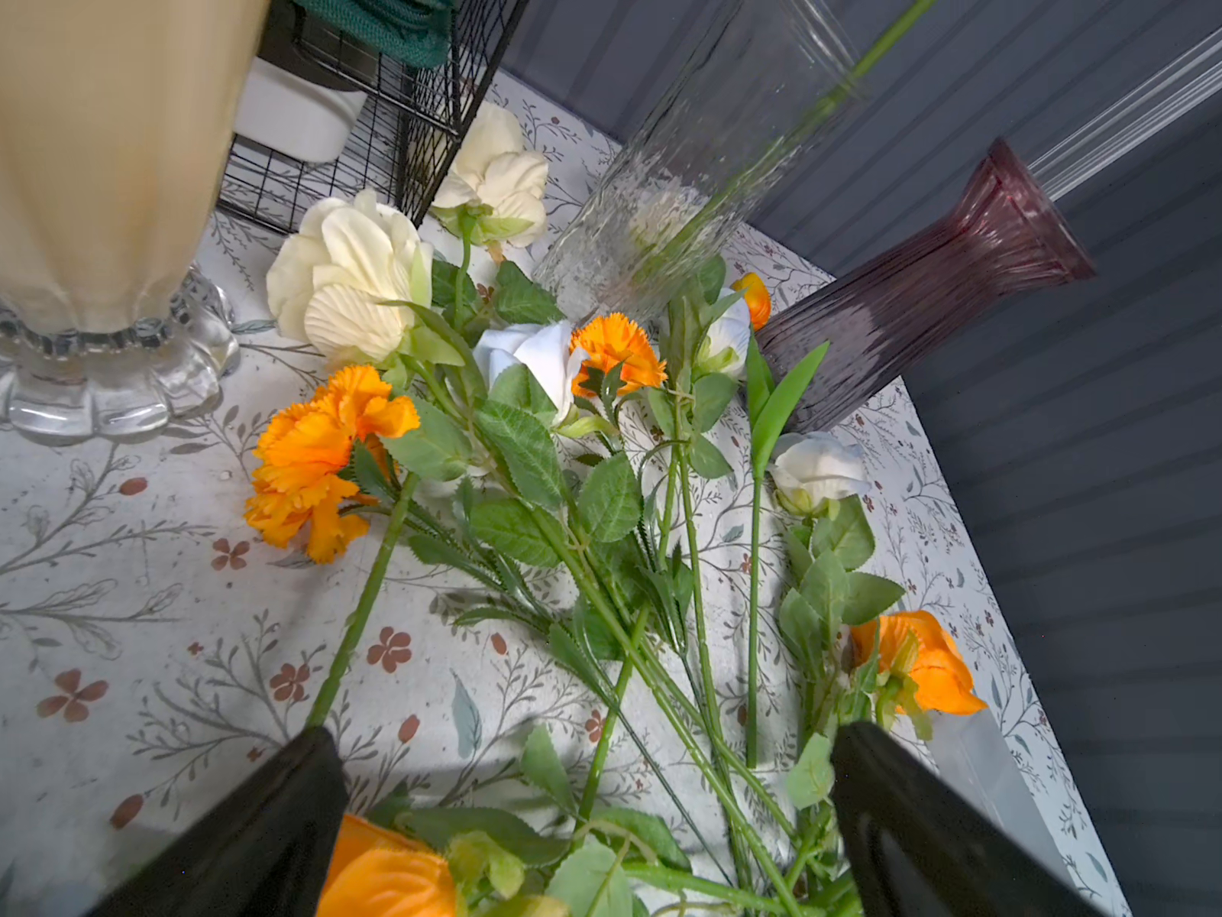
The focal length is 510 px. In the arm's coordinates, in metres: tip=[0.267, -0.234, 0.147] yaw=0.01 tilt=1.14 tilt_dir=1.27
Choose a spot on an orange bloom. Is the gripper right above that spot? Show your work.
Orange bloom: pixel (382, 874)
Where the gripper would land: (385, 781)
Error right in the picture ≈ -0.011 m
Error up in the picture ≈ -0.022 m
Picture right, in the arm's axes = (cos(yaw), sin(yaw)) = (cos(0.01), sin(0.01)) = (1.000, 0.010)
Picture up, in the arm's axes = (-sin(yaw), cos(yaw)) = (-0.010, 1.000)
Move = error right · picture right + error up · picture up = -0.011 · (1.000, 0.010) + (-0.022) · (-0.010, 1.000) = (-0.011, -0.022) m
New position = tip + move = (0.267, -0.234) + (-0.011, -0.022) = (0.256, -0.256) m
Distance to move = √((-0.011)² + (-0.022)²) = 0.025 m
Lined up (within 0.02 m)? 0.025 ≥ 0.02, so no
